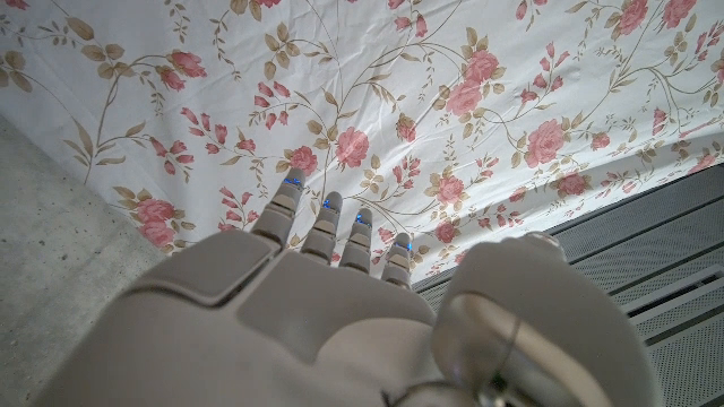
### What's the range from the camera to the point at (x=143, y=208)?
Approx. 423 mm

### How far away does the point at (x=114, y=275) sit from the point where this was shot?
Approx. 488 mm

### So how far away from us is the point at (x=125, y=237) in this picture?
Approx. 528 mm

